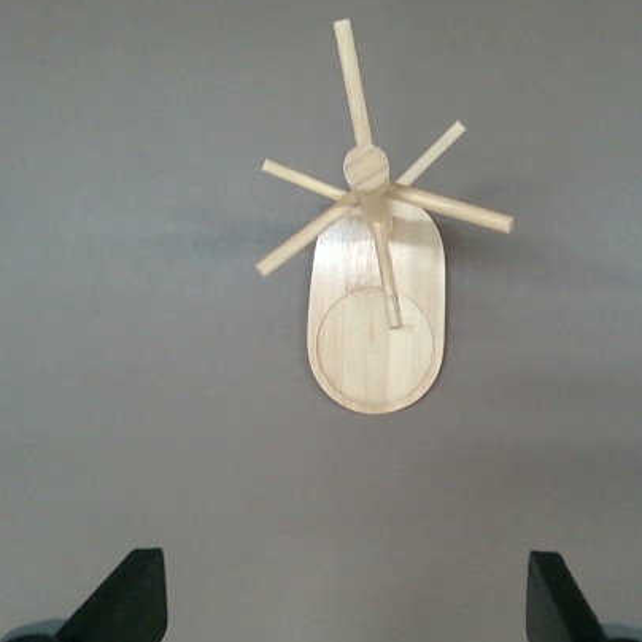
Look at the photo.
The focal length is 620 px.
Compute the x-y correction (gripper frame, no approach) needed to point the gripper at the round-topped central post at (367, 166). Use a full sentence.
Answer:
The horizontal and vertical correction to target the round-topped central post at (367, 166) is 0.0 in to the right and 5.8 in up.
How much reach is still needed along the approach axis to get level with the round-topped central post at (367, 166)? Use a full sentence.
Answer:
Ignoring sideways offset, the round-topped central post at (367, 166) is ahead of the fingertips along the gripper's axis by 7.0 in.
